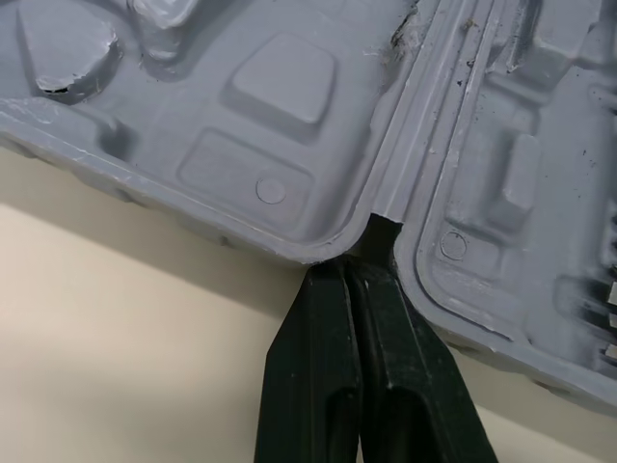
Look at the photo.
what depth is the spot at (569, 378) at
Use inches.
Depth: 3.0in.
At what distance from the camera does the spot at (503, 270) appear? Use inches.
I'd say 3.9in.
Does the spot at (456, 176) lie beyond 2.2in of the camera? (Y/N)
Y.
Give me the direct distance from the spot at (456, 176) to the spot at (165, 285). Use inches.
It's about 3.2in.
